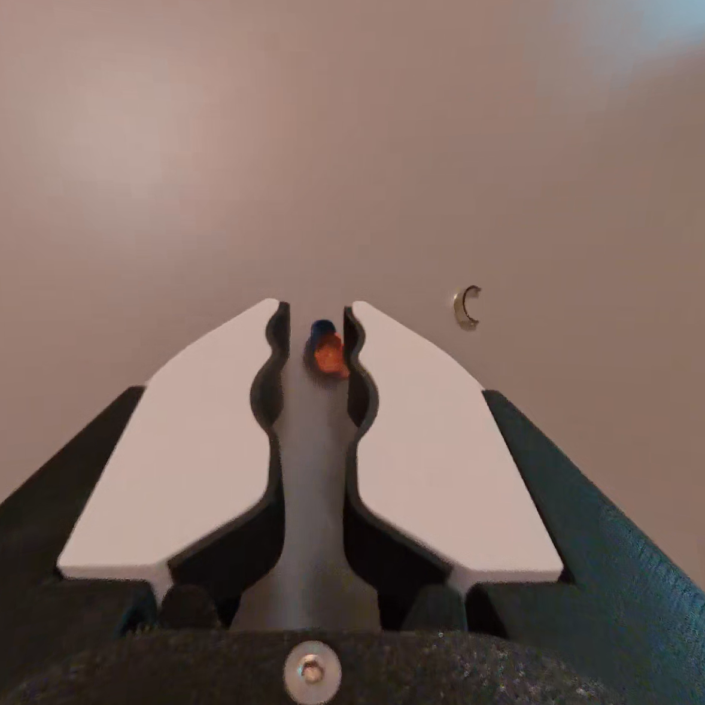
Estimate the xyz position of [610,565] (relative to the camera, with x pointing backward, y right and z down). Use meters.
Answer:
(-0.067, 0.034, 0.028)

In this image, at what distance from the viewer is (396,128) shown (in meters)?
0.181

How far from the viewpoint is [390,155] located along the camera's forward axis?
179 millimetres

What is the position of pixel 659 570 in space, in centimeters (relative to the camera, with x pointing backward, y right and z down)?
(-6.8, 4.0, 2.9)

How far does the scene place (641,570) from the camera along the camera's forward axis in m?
0.067

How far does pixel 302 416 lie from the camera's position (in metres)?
0.158

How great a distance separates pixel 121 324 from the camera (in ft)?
0.465

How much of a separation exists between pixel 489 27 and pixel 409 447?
0.195m

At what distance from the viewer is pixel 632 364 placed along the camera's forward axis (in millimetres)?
208

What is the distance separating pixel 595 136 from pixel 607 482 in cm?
14.4

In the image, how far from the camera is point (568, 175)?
0.676 ft

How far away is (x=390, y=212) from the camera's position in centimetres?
17.7

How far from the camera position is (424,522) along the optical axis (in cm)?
7.0

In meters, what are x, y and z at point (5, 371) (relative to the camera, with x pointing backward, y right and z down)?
(-0.130, -0.099, 0.005)

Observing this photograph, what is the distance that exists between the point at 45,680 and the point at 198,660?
0.049 ft
